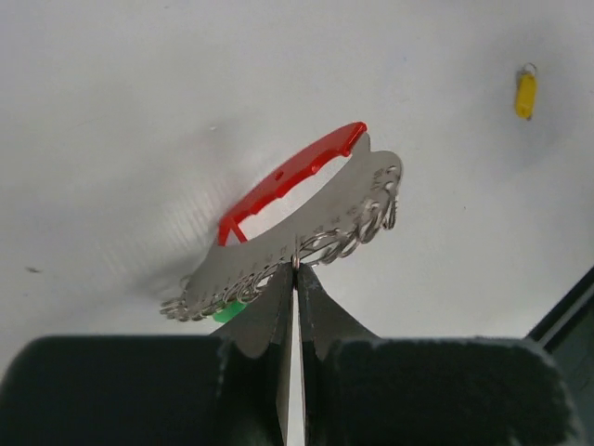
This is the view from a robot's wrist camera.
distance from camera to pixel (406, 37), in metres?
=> 0.318 metres.
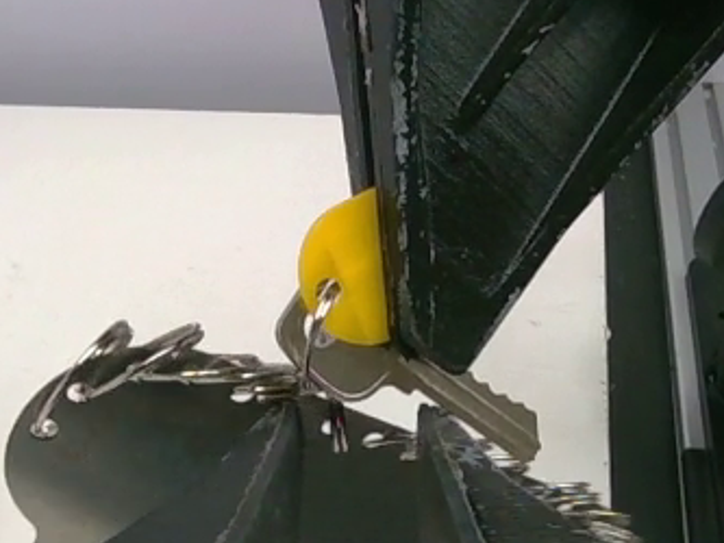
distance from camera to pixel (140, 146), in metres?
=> 0.646 metres.
